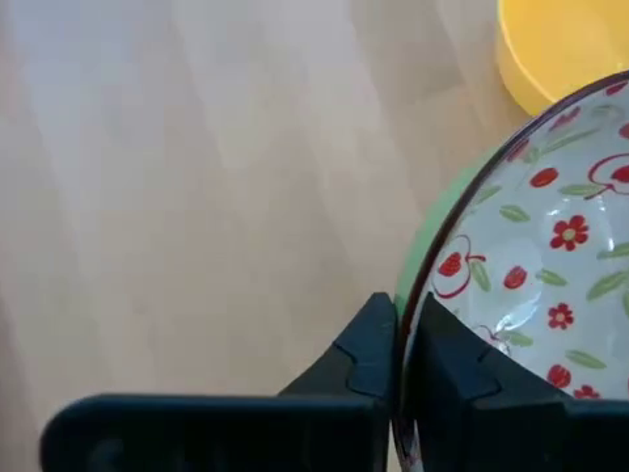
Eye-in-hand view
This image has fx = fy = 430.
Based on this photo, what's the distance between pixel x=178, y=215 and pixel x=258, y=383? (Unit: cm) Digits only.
9.7
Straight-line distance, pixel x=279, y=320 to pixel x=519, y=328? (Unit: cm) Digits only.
12.2
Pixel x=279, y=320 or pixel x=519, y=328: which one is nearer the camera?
pixel x=519, y=328
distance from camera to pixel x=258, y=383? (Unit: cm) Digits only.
22.1
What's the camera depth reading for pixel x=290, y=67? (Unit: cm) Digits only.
22.8
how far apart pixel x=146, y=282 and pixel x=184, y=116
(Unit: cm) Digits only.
9.0
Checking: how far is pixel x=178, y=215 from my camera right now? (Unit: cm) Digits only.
23.1
